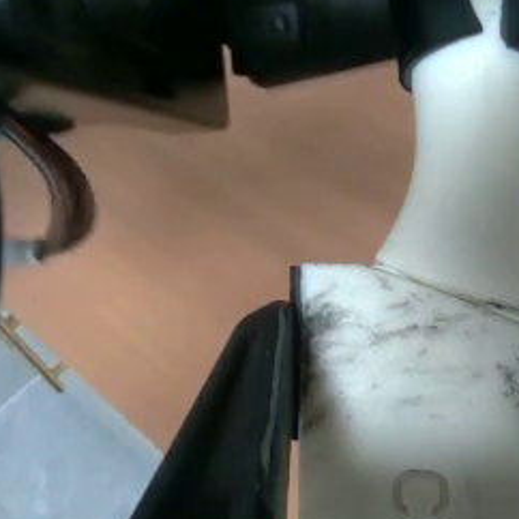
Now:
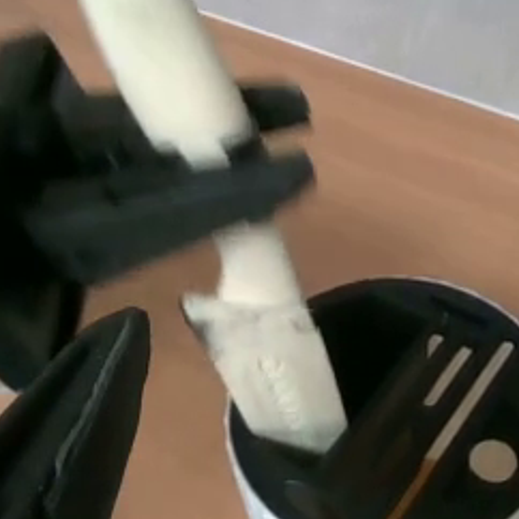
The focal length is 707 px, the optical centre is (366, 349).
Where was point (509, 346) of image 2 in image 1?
out of view
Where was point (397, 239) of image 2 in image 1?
hidden
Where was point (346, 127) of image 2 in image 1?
hidden
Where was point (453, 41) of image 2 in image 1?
out of view
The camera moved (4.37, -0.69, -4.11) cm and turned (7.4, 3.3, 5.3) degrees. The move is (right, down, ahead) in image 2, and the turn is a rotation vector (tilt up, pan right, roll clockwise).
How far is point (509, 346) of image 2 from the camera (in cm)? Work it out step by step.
Same point in image 1: out of view, so can't triangulate
Estimated depth ≈ 33.2 cm
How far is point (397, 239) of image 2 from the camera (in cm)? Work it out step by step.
Same point in image 1: hidden, so can't triangulate
Estimated depth ≈ 63.8 cm
